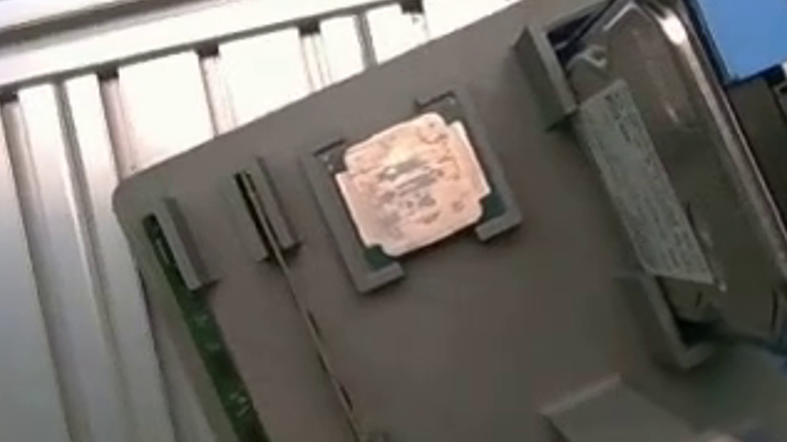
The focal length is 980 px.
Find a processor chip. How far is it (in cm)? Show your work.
Position in the image: (413, 187)
Edge pixels: (351, 211), (478, 156)
Span in the image = √((478 − 351)² + (211 − 156)²) = 138 px
True span ≈ 5.0 cm
Distance = focal length × true span ÷ span in the image = 980 × 5.0 ÷ 138 = 35.5 cm
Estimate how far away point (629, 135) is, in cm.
28.2
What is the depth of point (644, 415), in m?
0.305
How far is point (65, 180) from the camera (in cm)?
37.6
